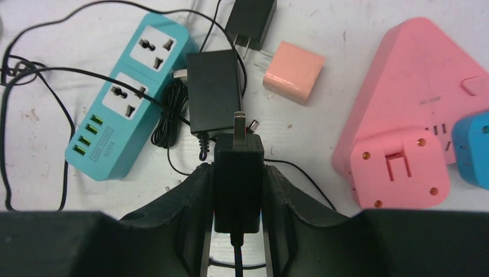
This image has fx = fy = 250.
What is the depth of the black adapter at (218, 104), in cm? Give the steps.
True size: about 4.4 cm
Endpoints: (188, 106), (241, 103)
Apparent size = sqrt((241 - 188)^2 + (106 - 103)^2) = 53 px
Distance = focal length * true size / apparent size = 250 * 4.4 / 53 = 20.8 cm
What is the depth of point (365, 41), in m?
0.24
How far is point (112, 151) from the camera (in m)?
0.22
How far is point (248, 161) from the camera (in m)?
0.12
